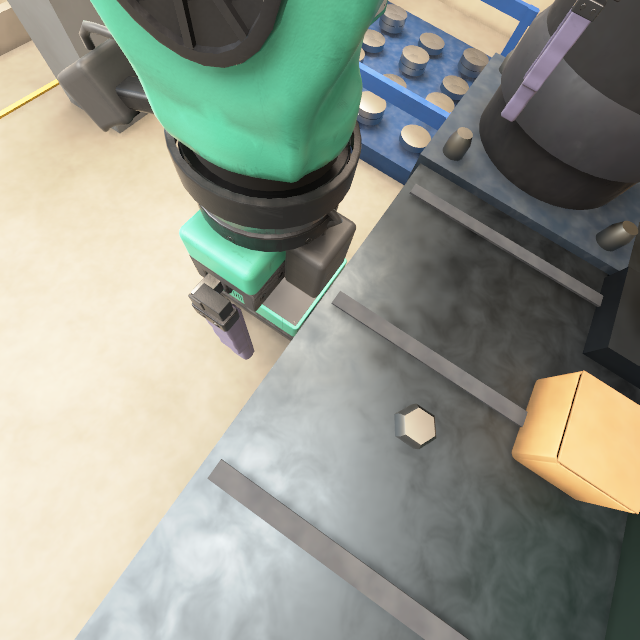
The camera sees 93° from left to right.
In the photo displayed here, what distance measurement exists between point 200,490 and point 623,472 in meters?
0.607

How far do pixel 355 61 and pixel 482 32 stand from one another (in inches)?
140.69

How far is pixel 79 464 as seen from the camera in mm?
1131

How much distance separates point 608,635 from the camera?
1.445 feet

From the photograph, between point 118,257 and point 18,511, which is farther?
point 118,257

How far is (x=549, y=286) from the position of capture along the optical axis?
2.120 feet

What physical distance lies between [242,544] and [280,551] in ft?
0.178

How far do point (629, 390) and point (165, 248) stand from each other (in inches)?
66.36

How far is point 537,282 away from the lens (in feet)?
2.118

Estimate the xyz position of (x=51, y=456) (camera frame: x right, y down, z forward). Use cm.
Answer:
(-100.0, 50.8, 112.8)

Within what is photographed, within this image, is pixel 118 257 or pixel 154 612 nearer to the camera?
pixel 154 612

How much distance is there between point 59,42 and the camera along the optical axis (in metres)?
1.321

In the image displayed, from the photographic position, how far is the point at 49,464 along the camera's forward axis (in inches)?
44.06

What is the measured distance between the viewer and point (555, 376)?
526 mm

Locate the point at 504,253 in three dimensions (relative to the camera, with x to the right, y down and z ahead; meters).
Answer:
(0.402, -0.145, 0.660)

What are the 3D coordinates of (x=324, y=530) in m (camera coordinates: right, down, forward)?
(0.007, 0.307, 0.442)

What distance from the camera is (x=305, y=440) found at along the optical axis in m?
0.479

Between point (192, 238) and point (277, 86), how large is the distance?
80 millimetres

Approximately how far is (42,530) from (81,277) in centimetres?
98.3

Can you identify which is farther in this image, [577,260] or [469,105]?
[469,105]

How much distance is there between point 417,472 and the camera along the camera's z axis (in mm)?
485

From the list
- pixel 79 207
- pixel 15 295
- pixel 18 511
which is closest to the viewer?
pixel 18 511

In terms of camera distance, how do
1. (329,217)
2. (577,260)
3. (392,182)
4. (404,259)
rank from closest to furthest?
(329,217) < (404,259) < (577,260) < (392,182)
